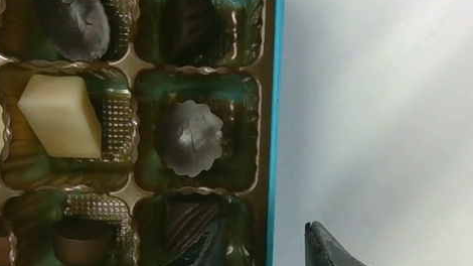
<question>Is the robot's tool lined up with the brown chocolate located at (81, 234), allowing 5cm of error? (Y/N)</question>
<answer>N</answer>
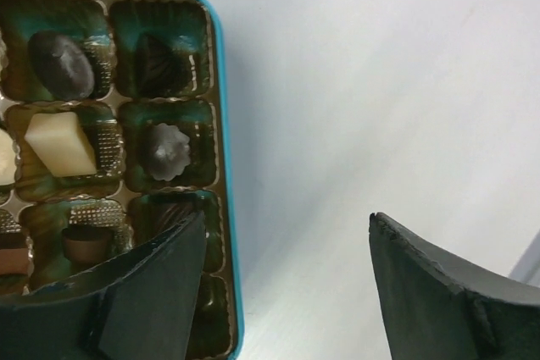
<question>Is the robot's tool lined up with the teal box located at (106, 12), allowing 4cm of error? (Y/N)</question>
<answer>N</answer>
